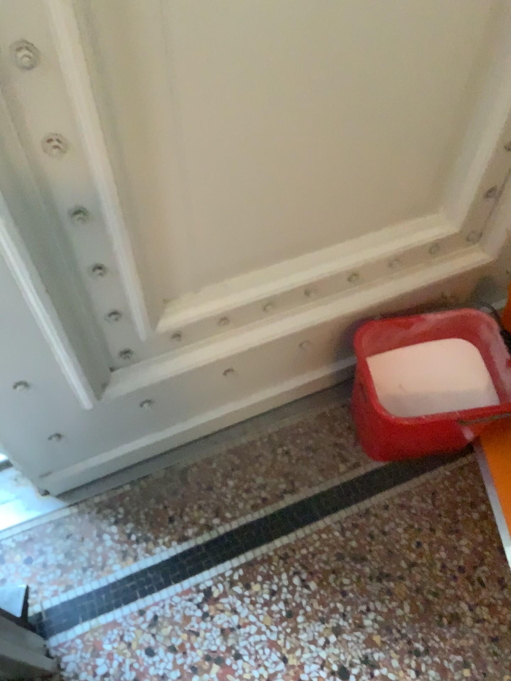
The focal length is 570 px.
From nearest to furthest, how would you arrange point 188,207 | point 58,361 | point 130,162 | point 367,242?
1. point 130,162
2. point 188,207
3. point 58,361
4. point 367,242

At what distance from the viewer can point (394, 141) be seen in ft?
2.81

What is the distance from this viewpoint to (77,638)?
108 cm

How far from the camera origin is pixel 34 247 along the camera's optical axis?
0.70m

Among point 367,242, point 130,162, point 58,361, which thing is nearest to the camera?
point 130,162

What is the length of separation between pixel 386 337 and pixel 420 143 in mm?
443

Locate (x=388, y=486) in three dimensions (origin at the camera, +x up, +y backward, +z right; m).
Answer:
(-0.33, -1.24, 0.29)

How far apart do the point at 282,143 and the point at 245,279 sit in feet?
0.86

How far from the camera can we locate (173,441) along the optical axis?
1.26 metres

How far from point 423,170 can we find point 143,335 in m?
0.53

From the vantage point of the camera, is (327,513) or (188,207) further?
(327,513)

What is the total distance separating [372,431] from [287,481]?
0.22m

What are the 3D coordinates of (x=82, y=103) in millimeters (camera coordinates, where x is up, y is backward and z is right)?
(238, -592, -178)

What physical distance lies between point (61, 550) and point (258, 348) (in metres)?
0.57

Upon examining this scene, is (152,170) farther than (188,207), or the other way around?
(188,207)

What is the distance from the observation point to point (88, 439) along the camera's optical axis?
113 cm

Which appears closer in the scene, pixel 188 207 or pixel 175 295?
pixel 188 207

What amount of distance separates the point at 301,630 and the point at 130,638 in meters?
0.32

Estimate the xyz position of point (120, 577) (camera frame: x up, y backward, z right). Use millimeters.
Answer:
(-483, -1132, -267)

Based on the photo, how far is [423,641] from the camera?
107 centimetres

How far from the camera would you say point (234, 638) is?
1073 millimetres

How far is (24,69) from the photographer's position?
0.56 m

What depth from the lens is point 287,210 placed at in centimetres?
88
